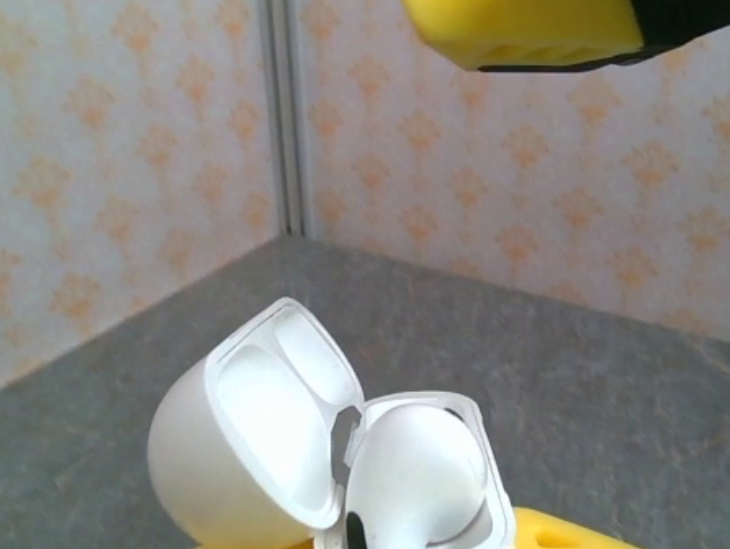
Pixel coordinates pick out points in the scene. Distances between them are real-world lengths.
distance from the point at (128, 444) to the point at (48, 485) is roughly six centimetres
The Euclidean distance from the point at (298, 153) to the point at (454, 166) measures twenty-three centimetres.
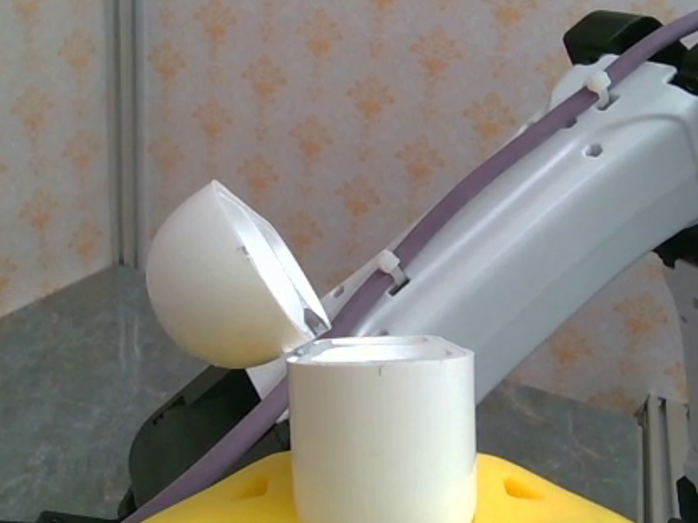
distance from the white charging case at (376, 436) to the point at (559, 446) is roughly sixty-four centimetres
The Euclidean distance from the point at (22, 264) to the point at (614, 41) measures seventy-seven centimetres.
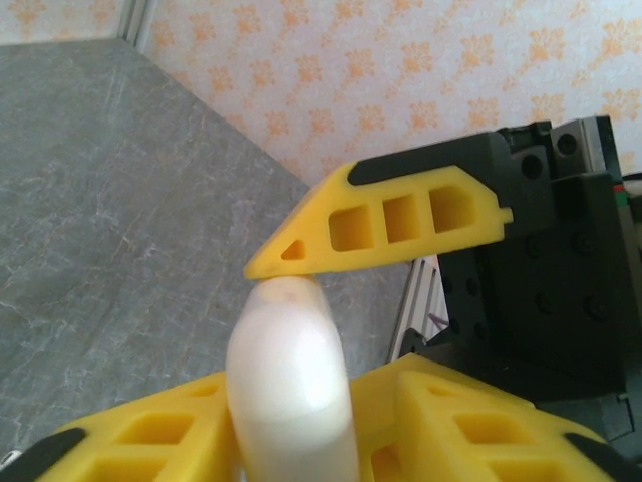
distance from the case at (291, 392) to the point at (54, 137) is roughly fifty-seven centimetres
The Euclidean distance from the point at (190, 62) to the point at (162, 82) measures ten centimetres.
